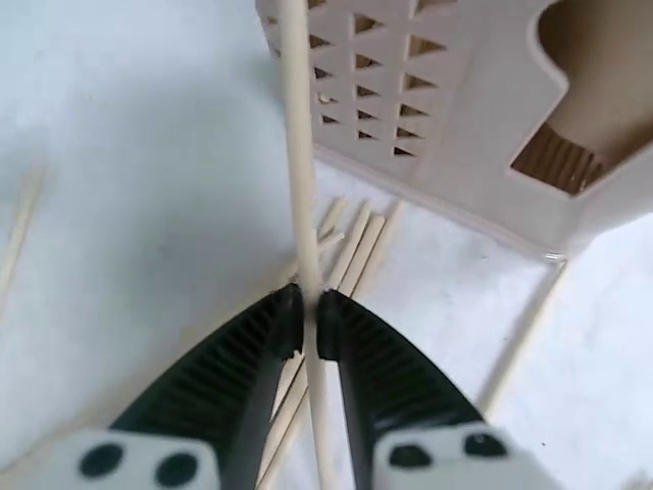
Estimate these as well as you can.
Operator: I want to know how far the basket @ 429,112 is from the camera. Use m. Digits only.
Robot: 0.141
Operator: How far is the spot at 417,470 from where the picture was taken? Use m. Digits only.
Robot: 0.075
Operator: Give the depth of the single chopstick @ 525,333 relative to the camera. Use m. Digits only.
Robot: 0.187
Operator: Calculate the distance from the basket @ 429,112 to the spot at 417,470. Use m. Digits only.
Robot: 0.102
